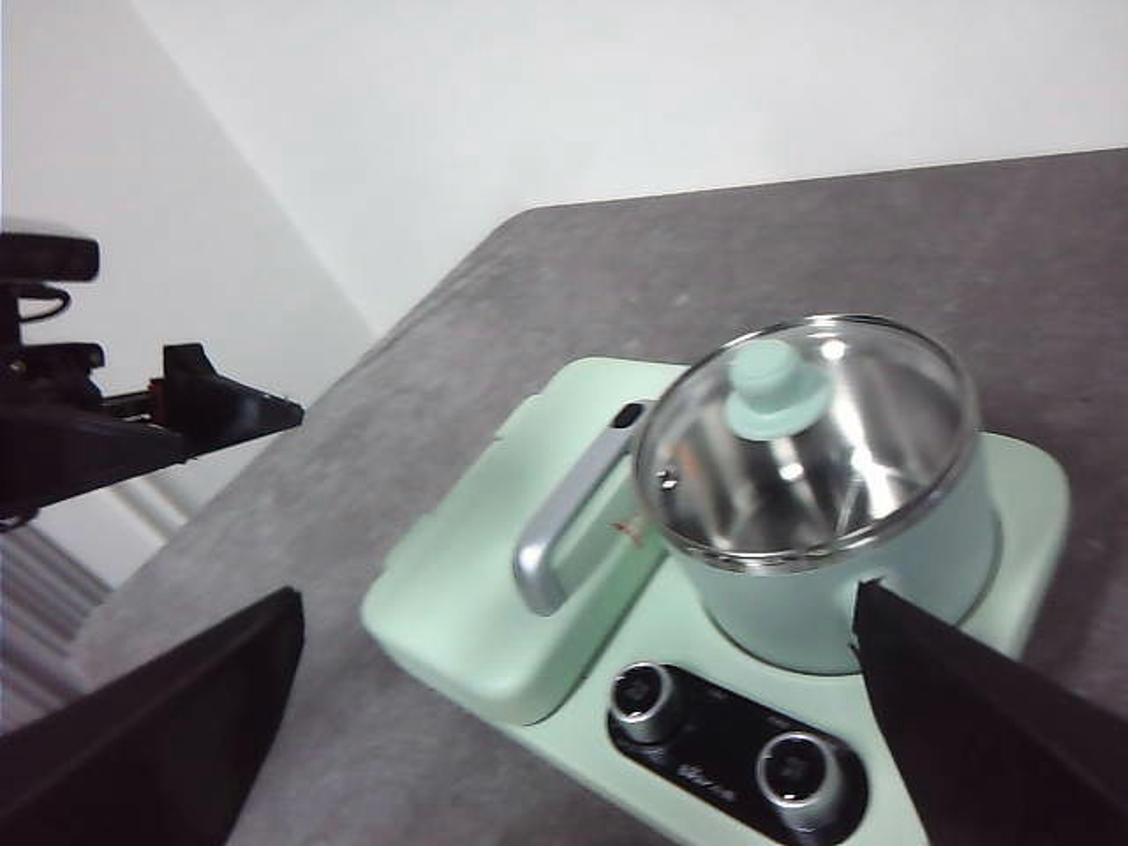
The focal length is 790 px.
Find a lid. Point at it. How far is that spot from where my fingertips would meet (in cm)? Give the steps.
Where the fingertips would meet: pixel (584, 611), depth ≈ 12.3 cm
Lid: pixel (816, 436), depth ≈ 35.4 cm
Forward = object depth − fingertip depth = 35.4 − 12.3 = 23.1 cm
Right of the fingertips ≈ 10.5 cm
Down from the fingertips ≈ -2.3 cm
Total distance = √(forward² + right² + down²) = √(23.1² + 10.5² + (-2.3)²) = 25.5 cm
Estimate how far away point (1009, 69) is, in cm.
65.4
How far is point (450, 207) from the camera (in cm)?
121.5
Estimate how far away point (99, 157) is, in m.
1.277
